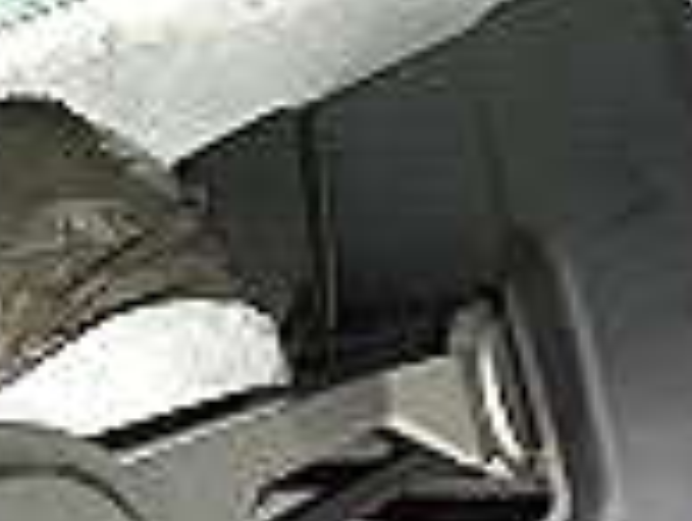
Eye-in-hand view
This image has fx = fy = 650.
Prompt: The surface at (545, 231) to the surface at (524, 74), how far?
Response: 11.7 centimetres

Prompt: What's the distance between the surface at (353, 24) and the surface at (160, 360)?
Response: 62.5 centimetres

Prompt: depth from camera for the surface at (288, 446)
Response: 27.5 centimetres

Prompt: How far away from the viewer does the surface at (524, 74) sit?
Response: 49.4 centimetres

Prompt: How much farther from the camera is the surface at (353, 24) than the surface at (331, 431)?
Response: 55.2 centimetres

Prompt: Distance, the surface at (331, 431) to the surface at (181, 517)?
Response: 10.5 centimetres

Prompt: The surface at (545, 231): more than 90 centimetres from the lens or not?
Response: no

